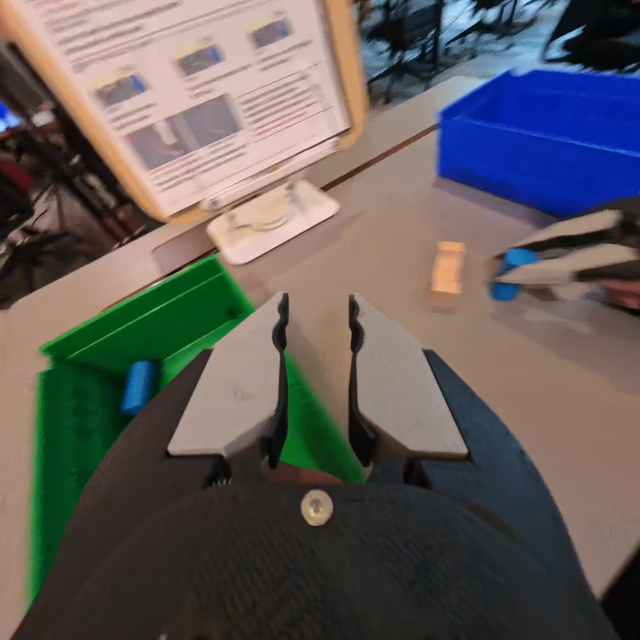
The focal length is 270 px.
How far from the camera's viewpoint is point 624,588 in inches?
8.81

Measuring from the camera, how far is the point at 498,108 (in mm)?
522

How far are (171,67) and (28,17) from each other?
0.107 m

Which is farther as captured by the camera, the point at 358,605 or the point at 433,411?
the point at 433,411

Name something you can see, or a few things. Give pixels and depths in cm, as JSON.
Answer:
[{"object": "green bin", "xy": [145, 311], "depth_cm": 32.0}]

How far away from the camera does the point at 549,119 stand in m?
0.481

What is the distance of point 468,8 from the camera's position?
334.4 centimetres

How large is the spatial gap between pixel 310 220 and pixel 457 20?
15.977 ft

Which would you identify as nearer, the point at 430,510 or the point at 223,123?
the point at 430,510

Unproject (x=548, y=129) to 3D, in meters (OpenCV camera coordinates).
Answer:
(0.418, -0.347, 0.490)

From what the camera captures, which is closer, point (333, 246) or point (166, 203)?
point (166, 203)

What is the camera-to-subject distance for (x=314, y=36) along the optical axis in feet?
1.070

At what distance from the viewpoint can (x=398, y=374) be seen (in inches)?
3.31

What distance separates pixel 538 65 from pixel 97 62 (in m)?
3.709

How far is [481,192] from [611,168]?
162 millimetres

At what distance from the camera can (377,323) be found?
4.24 inches

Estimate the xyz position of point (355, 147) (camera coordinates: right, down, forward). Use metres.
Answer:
(0.082, -0.403, 0.627)

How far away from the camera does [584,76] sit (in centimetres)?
42.4
